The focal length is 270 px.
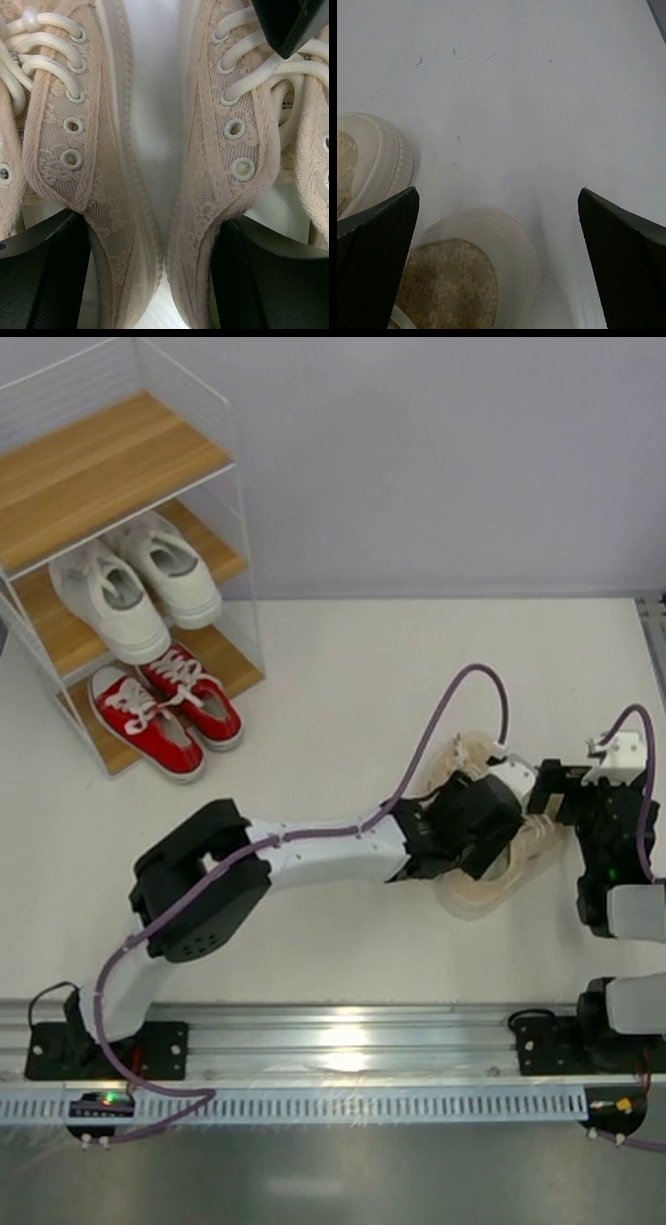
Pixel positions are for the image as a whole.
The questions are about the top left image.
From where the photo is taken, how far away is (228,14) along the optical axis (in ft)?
0.359

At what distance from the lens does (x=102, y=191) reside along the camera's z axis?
112 mm

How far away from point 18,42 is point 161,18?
9.4 cm

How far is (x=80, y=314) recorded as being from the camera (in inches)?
4.81

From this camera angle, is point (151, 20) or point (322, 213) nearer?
point (322, 213)

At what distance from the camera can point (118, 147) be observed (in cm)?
13.0

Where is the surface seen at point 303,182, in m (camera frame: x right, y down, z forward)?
(0.053, 0.007, 0.105)

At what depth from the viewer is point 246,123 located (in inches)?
4.05

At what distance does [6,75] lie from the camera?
11.3 cm

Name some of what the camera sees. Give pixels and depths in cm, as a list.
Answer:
- dark wedge [297,20]: 7.4 cm

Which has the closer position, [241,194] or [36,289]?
[36,289]

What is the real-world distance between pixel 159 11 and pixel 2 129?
120 mm

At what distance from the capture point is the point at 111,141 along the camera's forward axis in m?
0.120

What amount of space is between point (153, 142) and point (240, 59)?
0.084 meters

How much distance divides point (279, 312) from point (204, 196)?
0.048 metres

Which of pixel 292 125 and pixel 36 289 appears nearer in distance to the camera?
pixel 36 289

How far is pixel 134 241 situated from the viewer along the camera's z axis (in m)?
0.117

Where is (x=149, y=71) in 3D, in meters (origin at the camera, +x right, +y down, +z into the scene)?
(-0.010, -0.060, 0.174)
